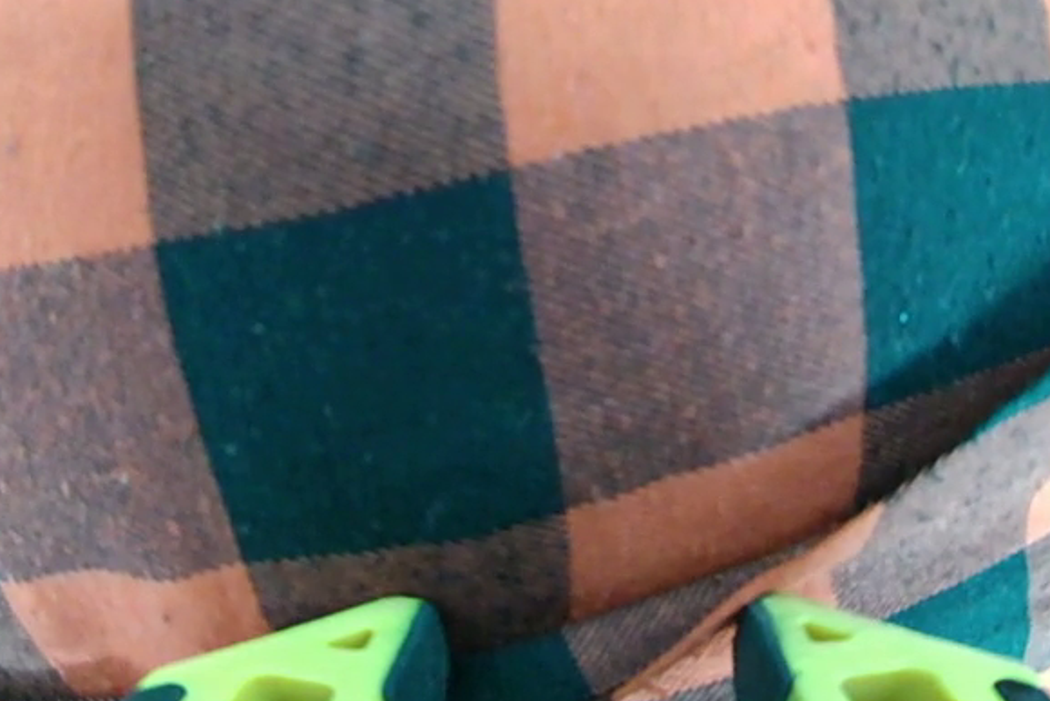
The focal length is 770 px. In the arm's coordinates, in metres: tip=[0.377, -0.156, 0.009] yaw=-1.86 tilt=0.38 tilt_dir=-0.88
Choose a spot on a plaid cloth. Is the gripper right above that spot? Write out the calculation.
Plaid cloth: pixel (496, 153)
Spot straight below the gripper: (600, 602)
Error right in the picture ≈ -0.012 m
Error up in the picture ≈ 0.060 m
Picture right, in the arm's axes = (cos(yaw), sin(yaw)) = (cos(-1.86), sin(-1.86)) = (-0.285, -0.958)
Picture up, in the arm's axes = (-sin(yaw), cos(yaw)) = (0.958, -0.285)
Move = error right * picture right + error up * picture up = -0.012 * (-0.285, -0.958) + 0.060 * (0.958, -0.285) = (0.061, -0.006) m
Target = tip + move = (0.377, -0.156) + (0.061, -0.006) = (0.438, -0.162) m
Length of the move = sqrt(0.061^2 + (-0.006)^2) = 0.061 m
Lined up (within 0.02 m)? 0.061 >= 0.02, so no
